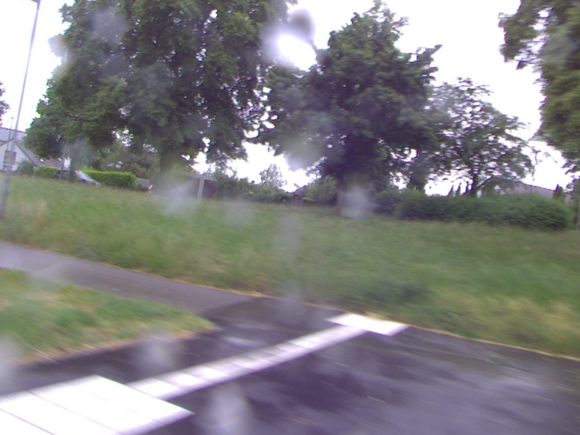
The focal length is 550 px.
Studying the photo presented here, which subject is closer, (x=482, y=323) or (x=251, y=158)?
(x=482, y=323)

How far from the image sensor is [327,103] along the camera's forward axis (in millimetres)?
20449

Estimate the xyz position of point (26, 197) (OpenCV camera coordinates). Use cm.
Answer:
(-658, -49, 1402)

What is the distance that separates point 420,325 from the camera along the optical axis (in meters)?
7.94

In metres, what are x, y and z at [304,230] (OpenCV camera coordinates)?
(0.37, 0.30, 13.31)

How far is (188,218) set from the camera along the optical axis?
12.9 metres

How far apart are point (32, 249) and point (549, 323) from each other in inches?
370

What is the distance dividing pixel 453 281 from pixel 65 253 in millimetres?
7320

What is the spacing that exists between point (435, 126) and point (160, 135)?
12.9 m

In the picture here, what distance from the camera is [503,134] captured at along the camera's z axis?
22.9 m

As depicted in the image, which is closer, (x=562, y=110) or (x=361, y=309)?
(x=361, y=309)

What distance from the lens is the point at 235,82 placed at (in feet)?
80.1

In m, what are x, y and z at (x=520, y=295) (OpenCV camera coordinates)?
(3.72, 1.22, 8.82)

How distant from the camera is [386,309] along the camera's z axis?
27.4ft

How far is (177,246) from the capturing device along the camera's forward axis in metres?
10.5

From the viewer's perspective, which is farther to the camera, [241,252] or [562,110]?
[562,110]

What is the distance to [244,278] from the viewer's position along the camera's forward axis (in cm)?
952

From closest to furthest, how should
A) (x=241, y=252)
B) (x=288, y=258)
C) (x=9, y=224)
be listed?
(x=288, y=258), (x=241, y=252), (x=9, y=224)

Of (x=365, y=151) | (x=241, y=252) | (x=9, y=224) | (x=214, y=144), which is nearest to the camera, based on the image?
(x=241, y=252)

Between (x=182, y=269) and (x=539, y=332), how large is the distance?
19.5ft

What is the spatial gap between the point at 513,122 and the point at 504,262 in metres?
14.1

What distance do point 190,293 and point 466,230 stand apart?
35.3 feet

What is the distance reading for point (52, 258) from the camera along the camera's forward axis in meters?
10.5
